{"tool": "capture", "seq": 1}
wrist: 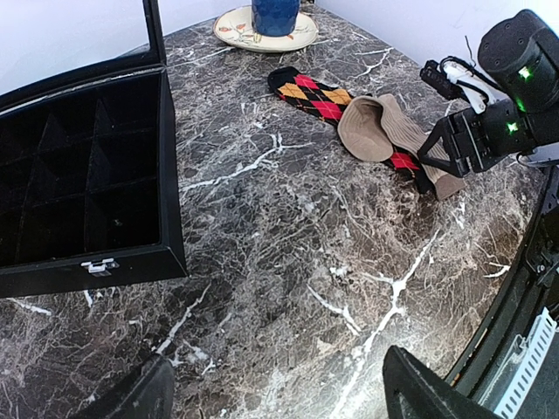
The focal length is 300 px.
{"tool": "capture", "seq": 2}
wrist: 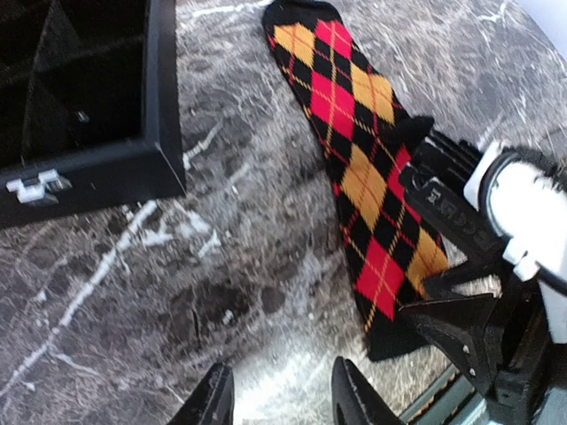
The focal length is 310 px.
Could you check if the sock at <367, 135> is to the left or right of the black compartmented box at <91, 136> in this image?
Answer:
Right
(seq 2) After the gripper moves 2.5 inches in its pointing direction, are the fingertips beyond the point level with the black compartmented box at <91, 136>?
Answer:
No
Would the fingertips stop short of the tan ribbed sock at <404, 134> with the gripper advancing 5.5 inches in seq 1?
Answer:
Yes
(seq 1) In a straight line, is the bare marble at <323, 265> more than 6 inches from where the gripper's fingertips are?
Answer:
Yes
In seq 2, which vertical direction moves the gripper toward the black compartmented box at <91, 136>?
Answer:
Up
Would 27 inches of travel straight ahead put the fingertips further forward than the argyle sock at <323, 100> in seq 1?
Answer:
Yes
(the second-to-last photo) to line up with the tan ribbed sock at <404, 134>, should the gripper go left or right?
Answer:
Right
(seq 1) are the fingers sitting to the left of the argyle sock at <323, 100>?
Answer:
Yes
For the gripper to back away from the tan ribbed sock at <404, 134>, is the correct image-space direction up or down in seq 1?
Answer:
Down
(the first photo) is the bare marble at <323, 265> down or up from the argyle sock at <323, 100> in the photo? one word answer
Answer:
Down
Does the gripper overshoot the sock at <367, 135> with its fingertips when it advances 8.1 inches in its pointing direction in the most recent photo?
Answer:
Yes
